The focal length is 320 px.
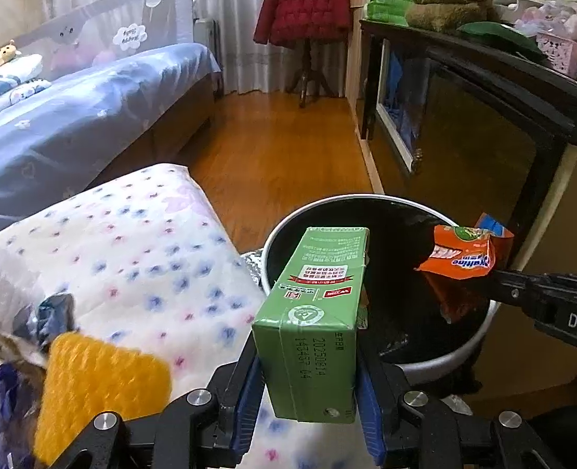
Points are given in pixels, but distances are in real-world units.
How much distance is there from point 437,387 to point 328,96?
2399 mm

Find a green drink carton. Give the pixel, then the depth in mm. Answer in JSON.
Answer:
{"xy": [317, 317], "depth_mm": 92}

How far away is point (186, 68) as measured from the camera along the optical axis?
1286mm

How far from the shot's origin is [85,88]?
2.408 feet

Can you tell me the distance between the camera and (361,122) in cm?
131.2

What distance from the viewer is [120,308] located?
7.70 inches

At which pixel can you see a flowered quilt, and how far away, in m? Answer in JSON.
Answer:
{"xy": [156, 255], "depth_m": 0.235}

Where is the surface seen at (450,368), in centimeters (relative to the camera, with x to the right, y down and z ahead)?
(11.4, 9.3, 19.1)

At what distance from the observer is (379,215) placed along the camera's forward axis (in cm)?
33.1

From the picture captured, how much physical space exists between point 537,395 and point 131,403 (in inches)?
32.49

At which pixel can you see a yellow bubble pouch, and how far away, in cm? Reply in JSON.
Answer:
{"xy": [99, 390], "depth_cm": 10.6}

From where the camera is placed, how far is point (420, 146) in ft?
1.89

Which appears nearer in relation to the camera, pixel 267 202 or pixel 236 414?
pixel 236 414

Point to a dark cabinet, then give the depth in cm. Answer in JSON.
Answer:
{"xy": [478, 125], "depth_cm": 35.7}

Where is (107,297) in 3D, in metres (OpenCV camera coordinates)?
(-0.130, 0.043, 0.202)

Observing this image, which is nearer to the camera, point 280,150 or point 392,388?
point 392,388

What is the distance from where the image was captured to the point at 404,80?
0.79 metres

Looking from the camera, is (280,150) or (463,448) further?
(280,150)

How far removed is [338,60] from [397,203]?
220.1 centimetres

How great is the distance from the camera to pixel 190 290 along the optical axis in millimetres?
209

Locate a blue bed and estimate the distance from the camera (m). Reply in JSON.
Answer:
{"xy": [62, 125], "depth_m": 0.607}

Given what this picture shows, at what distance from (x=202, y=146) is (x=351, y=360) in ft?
5.33
